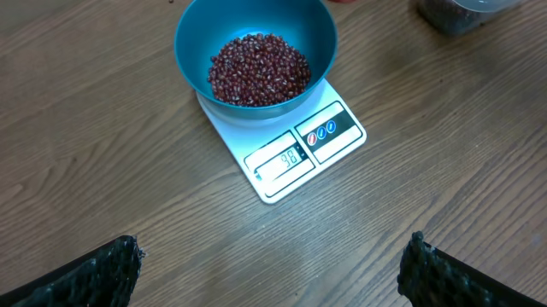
forward gripper travel left to the blue bowl near 217,20: 290 mm
end effector to the white scale near 285,147 axial: 232 mm
the white scale near 285,147 left/right of gripper: right
required lateral move for the blue bowl near 217,20: left
hand-cam up/down offset from the gripper axis to the blue bowl near 217,20: up 70 mm
